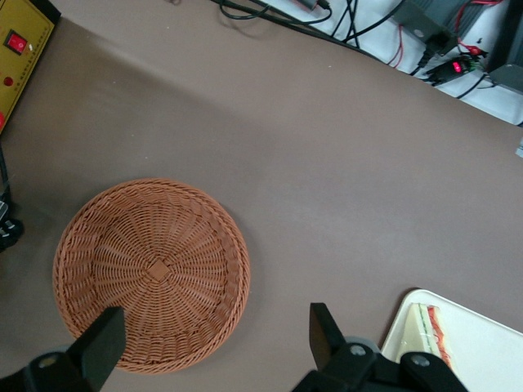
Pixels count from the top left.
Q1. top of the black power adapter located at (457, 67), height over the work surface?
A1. 0.022 meters

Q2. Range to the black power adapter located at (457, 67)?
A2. 0.543 meters

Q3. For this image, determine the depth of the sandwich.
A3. 0.528 meters

